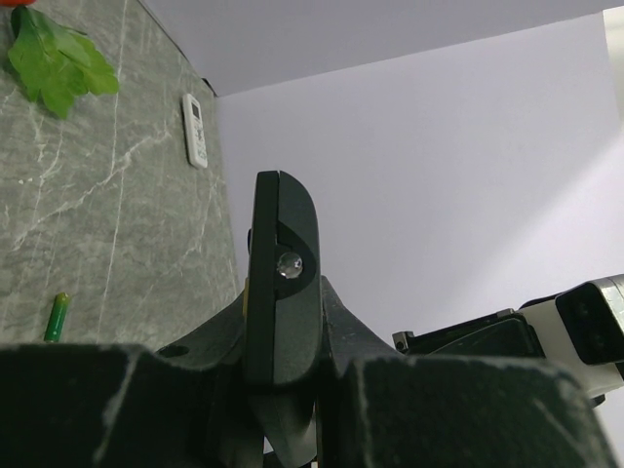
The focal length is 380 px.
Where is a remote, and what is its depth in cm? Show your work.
Pixel: (193, 124)
Edges: (189, 93), (199, 168)
Apparent size = √((199 - 189)² + (168 - 93)²) = 76 px
Physical size ≈ 13.8 cm
Depth = focal length × physical size / apparent size = 380 × 13.8 / 76 = 69.0 cm
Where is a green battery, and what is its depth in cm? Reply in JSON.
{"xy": [61, 301], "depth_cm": 33.7}
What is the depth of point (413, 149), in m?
0.857
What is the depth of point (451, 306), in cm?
81.8
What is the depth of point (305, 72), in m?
0.890
